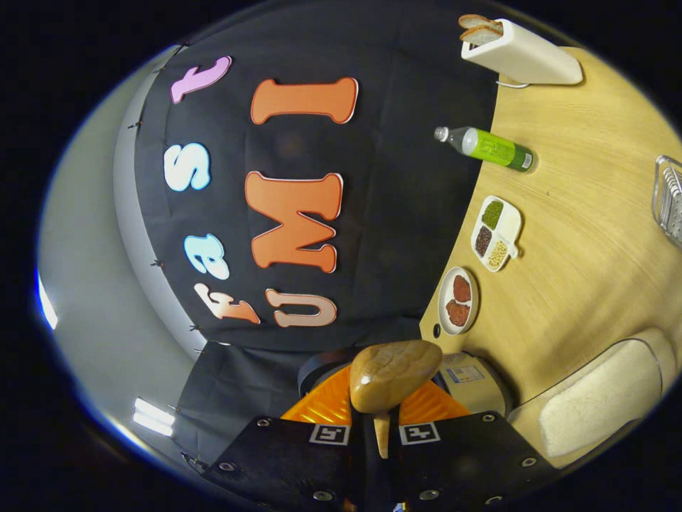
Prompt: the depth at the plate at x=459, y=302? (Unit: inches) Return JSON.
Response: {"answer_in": 22.3}

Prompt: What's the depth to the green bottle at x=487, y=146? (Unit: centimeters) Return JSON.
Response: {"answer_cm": 28.3}

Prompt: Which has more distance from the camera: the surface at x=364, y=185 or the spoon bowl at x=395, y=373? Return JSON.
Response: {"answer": "surface at x=364, y=185"}

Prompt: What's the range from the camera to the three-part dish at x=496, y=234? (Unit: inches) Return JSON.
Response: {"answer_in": 16.7}

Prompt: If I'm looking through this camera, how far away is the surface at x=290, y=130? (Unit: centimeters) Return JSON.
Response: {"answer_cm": 54.3}

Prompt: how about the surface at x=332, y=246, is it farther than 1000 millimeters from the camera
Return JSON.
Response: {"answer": false}

